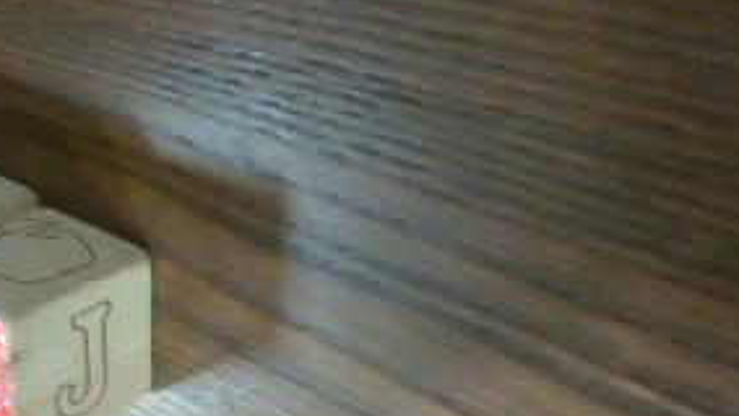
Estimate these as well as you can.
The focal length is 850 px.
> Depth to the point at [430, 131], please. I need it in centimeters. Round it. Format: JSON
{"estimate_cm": 11}
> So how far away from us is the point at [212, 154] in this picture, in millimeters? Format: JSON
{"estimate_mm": 128}
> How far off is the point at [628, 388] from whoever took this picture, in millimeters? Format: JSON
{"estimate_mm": 103}
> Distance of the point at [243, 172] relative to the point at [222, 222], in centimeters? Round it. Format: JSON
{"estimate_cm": 1}
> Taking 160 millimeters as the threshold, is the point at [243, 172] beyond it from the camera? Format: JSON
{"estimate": false}
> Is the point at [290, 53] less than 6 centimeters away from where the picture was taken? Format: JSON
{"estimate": false}
